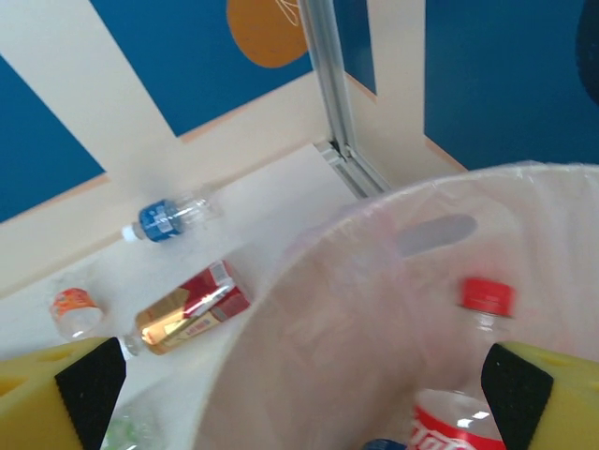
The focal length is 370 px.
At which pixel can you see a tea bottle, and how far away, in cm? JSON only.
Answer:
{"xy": [188, 310], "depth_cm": 45.8}

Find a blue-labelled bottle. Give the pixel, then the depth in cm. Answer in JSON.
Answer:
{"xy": [169, 220], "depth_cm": 59.5}

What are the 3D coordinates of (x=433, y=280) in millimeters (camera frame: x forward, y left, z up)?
(233, -87, -35)

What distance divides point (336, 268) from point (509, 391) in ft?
0.365

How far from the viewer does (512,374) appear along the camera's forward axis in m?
0.083

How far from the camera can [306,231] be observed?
1.870 feet

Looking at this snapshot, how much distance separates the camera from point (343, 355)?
233 mm

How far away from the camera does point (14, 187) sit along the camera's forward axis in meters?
0.543

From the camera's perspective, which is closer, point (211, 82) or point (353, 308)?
point (353, 308)

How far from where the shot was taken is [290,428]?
197mm

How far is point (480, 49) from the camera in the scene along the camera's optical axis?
0.977 feet

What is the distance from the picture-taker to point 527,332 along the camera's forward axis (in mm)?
258

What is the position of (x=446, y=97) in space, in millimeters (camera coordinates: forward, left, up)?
(371, -152, 130)

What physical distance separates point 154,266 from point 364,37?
0.465m

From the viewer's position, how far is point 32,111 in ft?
1.598

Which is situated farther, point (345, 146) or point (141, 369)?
point (345, 146)

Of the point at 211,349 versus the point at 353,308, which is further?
the point at 211,349

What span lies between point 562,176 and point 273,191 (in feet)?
1.653

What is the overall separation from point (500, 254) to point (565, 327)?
7.5cm
